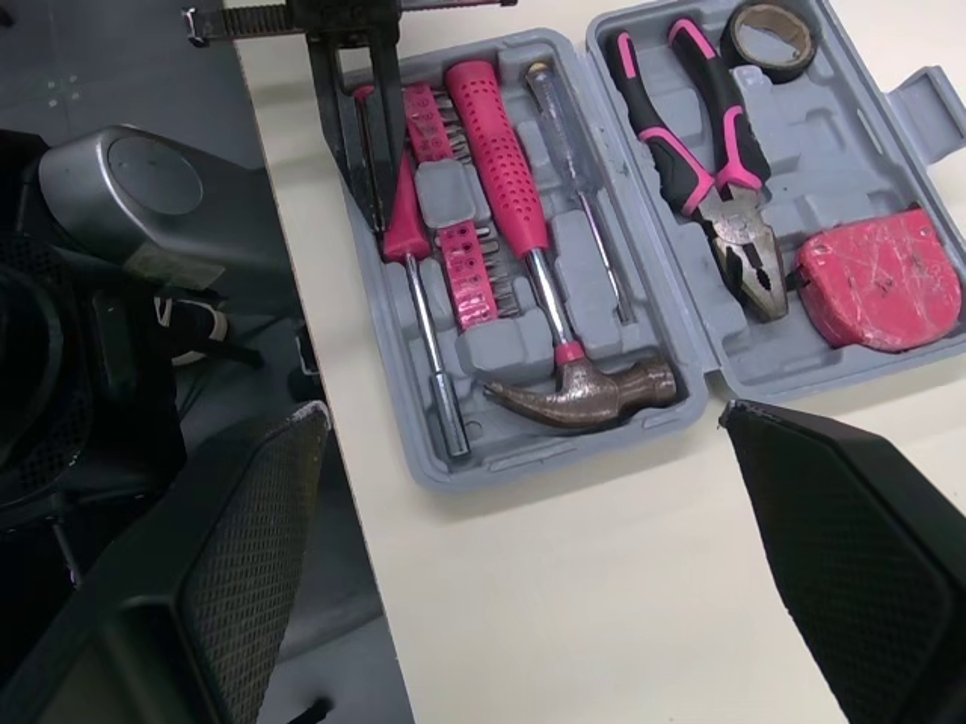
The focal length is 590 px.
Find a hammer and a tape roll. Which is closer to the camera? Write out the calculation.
Hammer: at (592, 398), depth: about 23.4 cm
Tape roll: at (770, 36), depth: about 28.7 cm
Comparison: 23.4 < 28.7
Closer to the camera: hammer
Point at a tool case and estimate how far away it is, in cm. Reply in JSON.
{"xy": [850, 147], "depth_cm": 27.0}
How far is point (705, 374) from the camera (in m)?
0.24
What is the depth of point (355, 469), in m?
0.24
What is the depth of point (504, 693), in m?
0.22
